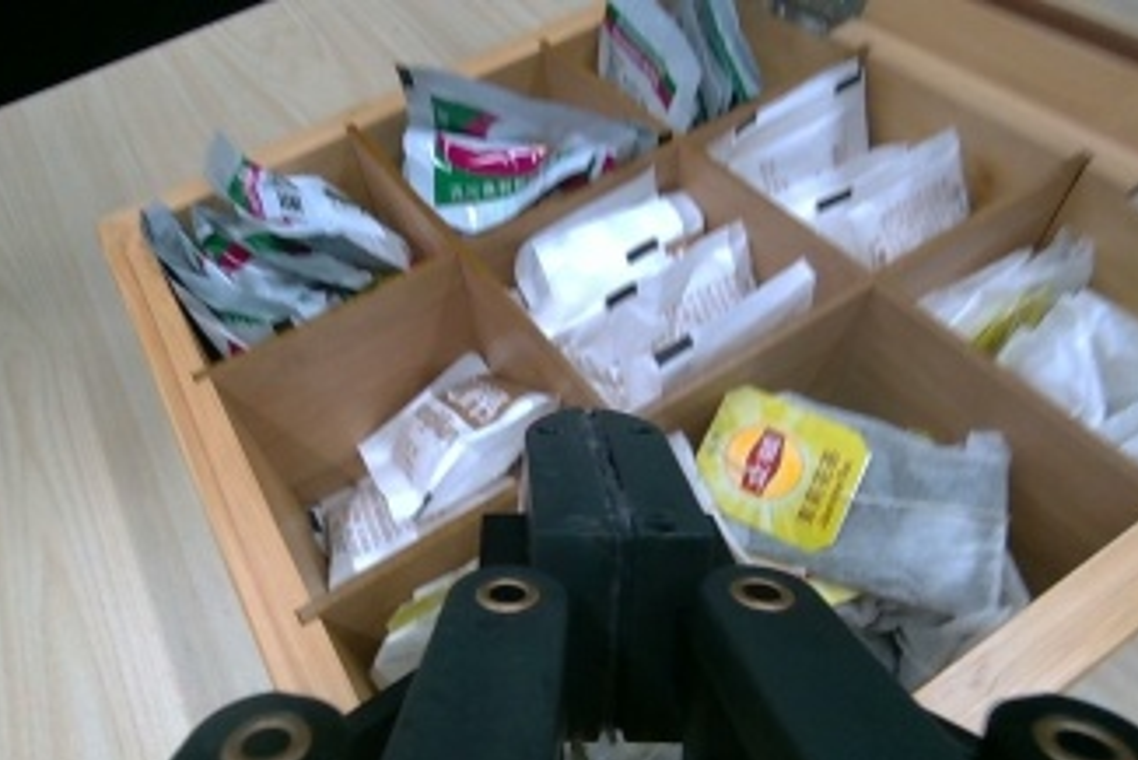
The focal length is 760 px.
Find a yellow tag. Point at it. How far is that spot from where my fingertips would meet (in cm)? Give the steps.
Where the fingertips would meet: pixel (580, 478), depth ≈ 11.2 cm
Yellow tag: pixel (782, 460), depth ≈ 15.9 cm
Ahead = object depth - fingertip depth = 15.9 - 11.2 = 4.7 cm
Right of the fingertips ≈ 4.6 cm
Down from the fingertips ≈ 0.0 cm
Distance = √(ahead² + right² + down²) = √(4.7² + 4.6² + 0.0²) = 6.6 cm
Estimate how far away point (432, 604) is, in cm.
14.5
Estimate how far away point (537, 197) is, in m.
0.207
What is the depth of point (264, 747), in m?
0.058
